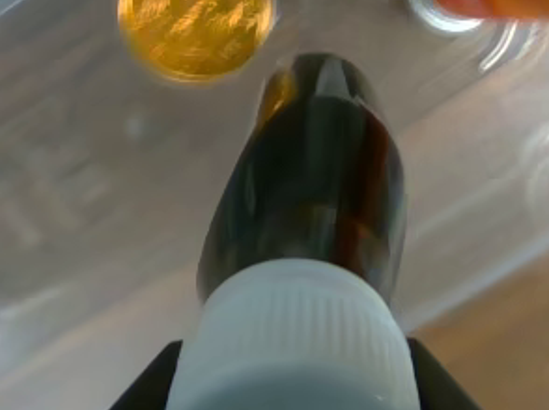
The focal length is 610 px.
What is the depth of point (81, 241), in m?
0.23
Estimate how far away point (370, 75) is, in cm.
22.2
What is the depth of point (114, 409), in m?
0.07
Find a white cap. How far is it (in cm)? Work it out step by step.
Location: (292, 407)
Opposite edges: (176, 375), (413, 375)
Apparent size = 413 - 176 = 237 px
Physical size: about 2.9 cm
Distance = focal length * physical size / apparent size = 610 * 2.9 / 237 = 7.5 cm
